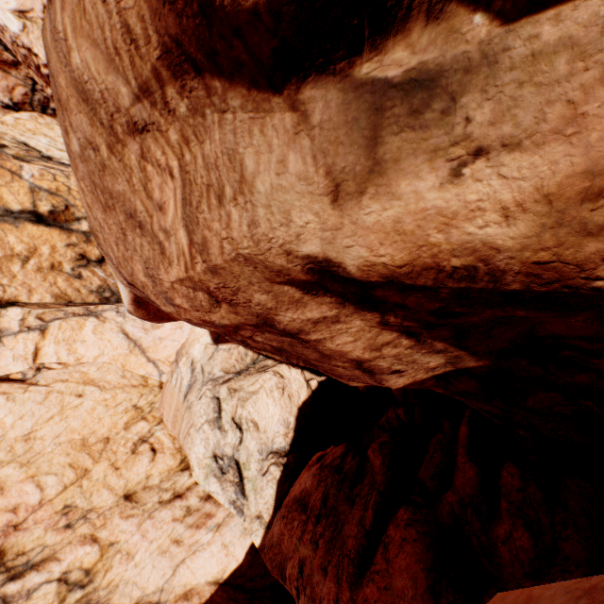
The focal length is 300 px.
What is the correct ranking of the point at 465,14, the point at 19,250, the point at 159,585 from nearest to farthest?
the point at 465,14, the point at 159,585, the point at 19,250

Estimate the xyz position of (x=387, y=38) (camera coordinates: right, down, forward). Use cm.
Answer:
(58, -178, 204)

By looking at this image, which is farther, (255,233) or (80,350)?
(80,350)

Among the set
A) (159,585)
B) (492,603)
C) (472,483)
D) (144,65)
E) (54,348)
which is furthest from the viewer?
(54,348)

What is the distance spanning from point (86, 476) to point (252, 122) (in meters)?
17.1

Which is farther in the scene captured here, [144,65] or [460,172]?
[144,65]

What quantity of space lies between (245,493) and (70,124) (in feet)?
43.0

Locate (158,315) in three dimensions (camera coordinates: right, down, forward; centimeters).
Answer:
(-365, 35, 765)

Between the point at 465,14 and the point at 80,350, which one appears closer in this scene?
the point at 465,14

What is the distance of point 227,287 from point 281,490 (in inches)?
435

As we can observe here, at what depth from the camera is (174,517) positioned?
12750mm

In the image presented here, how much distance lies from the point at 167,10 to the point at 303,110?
132 cm

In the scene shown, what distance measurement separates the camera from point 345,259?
281 cm

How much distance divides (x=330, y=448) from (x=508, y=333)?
31.3ft

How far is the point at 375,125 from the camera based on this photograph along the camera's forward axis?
7.26 ft

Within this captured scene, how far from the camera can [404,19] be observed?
6.48 ft

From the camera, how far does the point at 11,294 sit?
1809 cm

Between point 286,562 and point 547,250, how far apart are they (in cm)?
1096

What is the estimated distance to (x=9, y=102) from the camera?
2964 cm

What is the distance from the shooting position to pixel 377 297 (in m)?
3.32

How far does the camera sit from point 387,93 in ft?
7.16

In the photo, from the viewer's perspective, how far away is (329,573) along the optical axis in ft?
26.2

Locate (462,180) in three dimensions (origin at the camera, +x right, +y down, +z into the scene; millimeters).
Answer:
(1075, -810, 2018)
